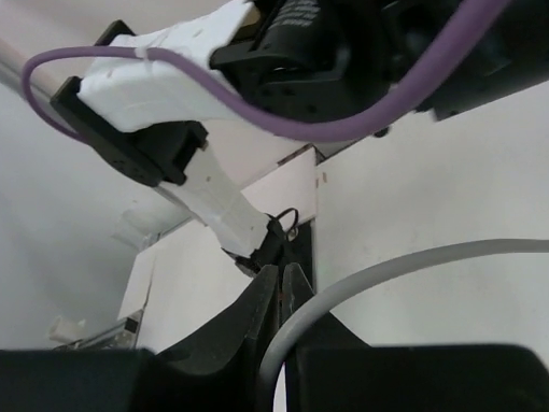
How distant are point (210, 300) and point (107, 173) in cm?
41.9

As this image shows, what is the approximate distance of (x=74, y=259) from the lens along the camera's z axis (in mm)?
1281

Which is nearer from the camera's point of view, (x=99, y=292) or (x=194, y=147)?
(x=194, y=147)

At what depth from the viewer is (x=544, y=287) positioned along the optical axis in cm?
43.0

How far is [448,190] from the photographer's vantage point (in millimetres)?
588

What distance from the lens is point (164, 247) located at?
1.115 meters

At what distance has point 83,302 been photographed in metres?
1.442

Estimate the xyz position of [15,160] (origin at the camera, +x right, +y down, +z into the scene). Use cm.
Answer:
(-59.6, -10.4, 100.8)

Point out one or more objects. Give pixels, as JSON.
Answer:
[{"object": "cable", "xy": [435, 258]}]

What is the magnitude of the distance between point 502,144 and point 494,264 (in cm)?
18.3

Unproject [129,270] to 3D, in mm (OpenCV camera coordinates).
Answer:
(-442, 198, 1318)

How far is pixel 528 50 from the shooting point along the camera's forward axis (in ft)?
0.467

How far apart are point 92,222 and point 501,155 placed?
1.000 m

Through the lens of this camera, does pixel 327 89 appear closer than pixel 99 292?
Yes

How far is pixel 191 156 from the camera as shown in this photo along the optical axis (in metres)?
0.446

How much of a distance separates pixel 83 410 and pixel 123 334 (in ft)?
3.307

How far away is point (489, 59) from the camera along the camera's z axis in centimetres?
14.6

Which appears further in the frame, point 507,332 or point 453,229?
point 453,229
